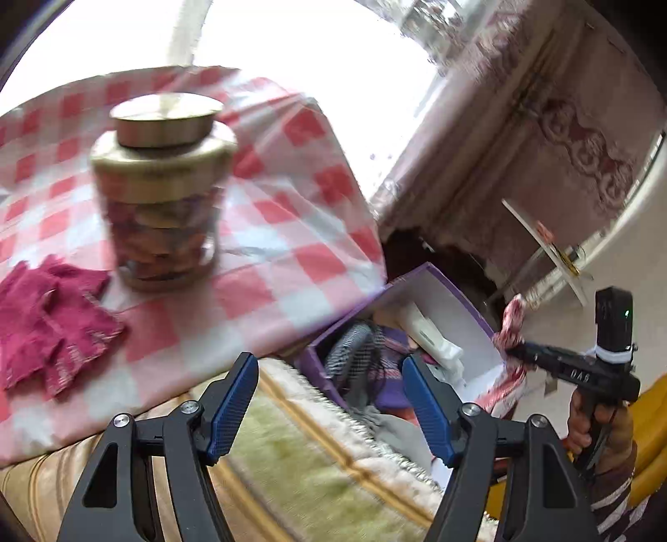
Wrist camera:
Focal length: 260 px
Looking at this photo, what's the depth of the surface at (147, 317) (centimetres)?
~19.9 cm
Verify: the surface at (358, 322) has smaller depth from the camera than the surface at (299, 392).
no
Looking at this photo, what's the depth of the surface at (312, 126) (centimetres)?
~34.5 cm
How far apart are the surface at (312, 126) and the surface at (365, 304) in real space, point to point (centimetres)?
~28.3 cm
